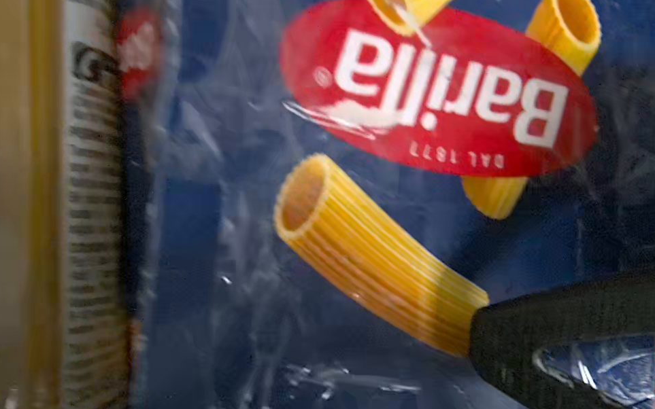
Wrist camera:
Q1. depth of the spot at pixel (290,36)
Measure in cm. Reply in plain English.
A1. The spot at pixel (290,36) sits 9.4 cm from the camera.

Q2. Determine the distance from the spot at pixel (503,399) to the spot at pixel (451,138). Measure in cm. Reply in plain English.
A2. Going straight from the spot at pixel (503,399) to the spot at pixel (451,138) covers 6.6 cm.

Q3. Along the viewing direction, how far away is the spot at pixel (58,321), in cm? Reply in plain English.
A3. In this image, the depth of the spot at pixel (58,321) is roughly 10.7 cm.

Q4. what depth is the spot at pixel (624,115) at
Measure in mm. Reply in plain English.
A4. Looking through the camera, the spot at pixel (624,115) is about 124 mm away.

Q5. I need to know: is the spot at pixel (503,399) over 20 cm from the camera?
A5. No

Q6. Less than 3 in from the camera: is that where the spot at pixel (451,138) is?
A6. No

